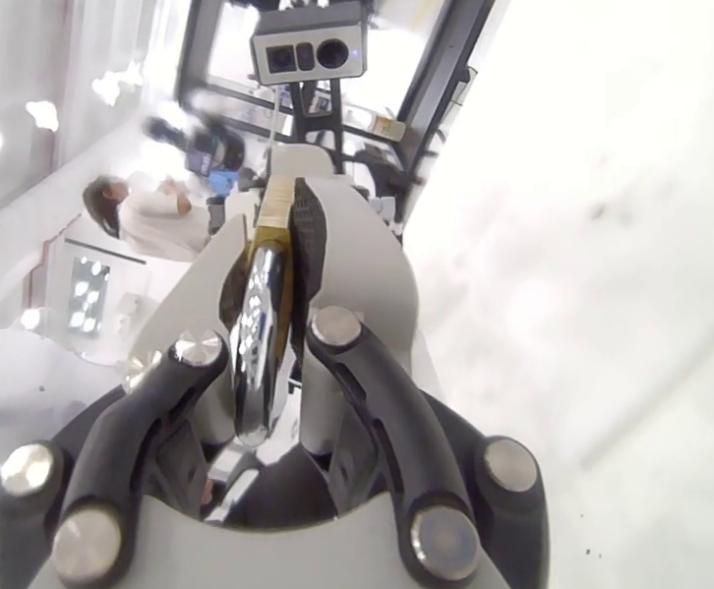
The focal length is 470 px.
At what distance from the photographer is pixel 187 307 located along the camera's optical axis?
9.8 cm

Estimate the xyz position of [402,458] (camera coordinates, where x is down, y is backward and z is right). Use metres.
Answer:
(0.023, -0.073, 0.006)

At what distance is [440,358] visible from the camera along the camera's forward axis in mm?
487

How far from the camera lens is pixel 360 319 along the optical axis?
0.100 metres

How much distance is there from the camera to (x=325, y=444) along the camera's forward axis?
0.094m

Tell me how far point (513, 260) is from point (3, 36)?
5.273 m

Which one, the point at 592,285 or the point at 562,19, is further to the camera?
the point at 562,19

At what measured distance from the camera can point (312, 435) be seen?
0.316ft

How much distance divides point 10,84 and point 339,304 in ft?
18.184

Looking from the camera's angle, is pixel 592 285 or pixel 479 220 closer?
pixel 592 285

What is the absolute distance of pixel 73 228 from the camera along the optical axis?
5430mm

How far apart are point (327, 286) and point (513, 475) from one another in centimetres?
4.7

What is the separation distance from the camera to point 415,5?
3896 millimetres

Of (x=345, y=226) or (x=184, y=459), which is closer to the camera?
(x=184, y=459)

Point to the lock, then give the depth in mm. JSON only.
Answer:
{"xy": [258, 315], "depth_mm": 97}

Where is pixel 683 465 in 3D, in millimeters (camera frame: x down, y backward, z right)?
(76, -240, 144)

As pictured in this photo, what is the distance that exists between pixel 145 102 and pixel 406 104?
518.9cm

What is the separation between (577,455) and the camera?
0.301 meters
